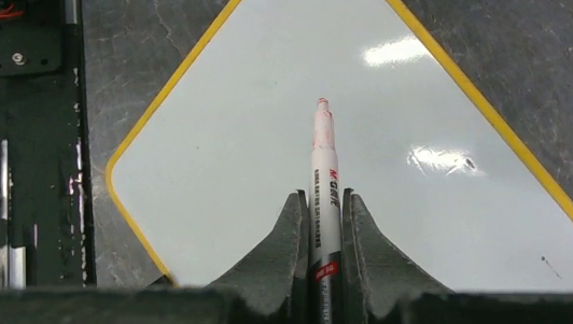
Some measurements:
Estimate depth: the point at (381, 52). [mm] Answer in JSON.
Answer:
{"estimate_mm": 256}
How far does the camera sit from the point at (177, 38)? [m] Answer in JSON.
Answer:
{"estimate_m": 0.467}
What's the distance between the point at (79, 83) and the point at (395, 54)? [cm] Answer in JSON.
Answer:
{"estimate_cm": 32.8}
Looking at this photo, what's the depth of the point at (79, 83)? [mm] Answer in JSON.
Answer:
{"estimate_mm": 458}
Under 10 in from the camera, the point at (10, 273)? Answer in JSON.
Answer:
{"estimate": false}
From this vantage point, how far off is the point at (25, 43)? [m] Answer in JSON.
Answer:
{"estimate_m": 0.454}
